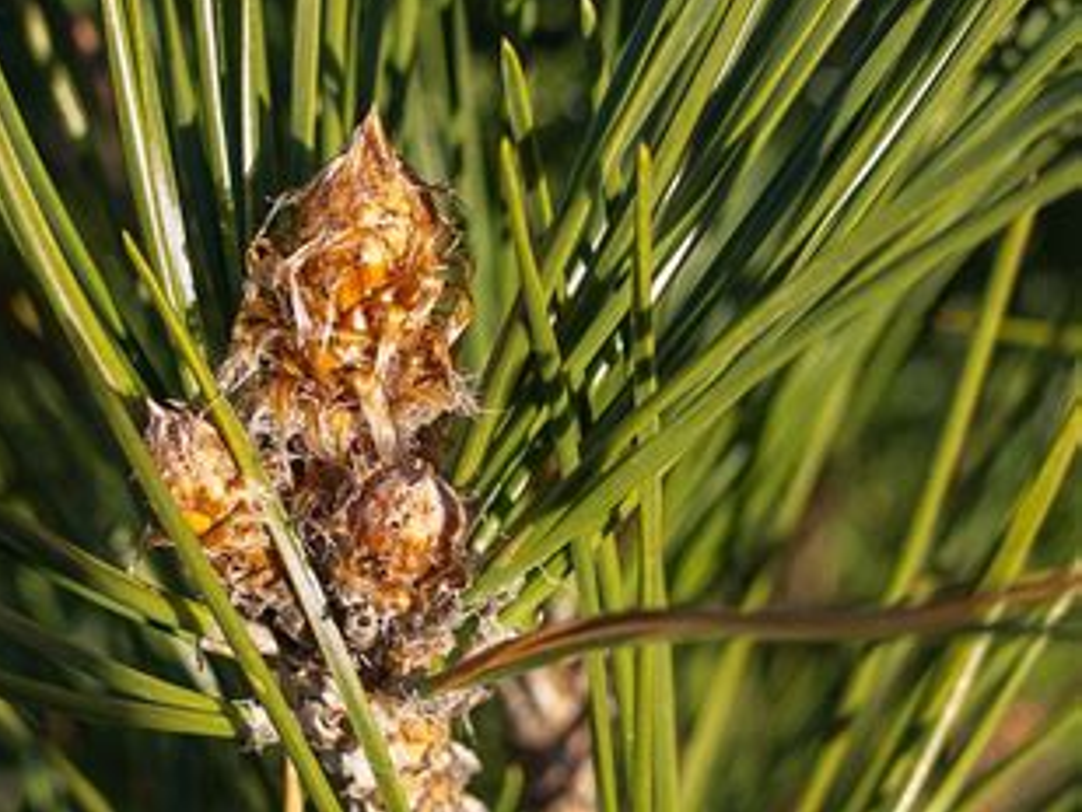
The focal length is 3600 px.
Q1. What's the camera depth reading for point (1024, 428)?
(A) 28.2cm
(B) 58.4cm
(C) 19.6cm
(D) 40.6cm
A1. A

Q2. Length of the straight line joining point (257, 393) and the bud @ (351, 309)?
A2. 0.9cm

Q3. Find the distance between the bud @ (351, 309) and the camera.
(A) 98.6cm
(B) 46.4cm
(C) 209.5cm
(D) 21.9cm
A3. D

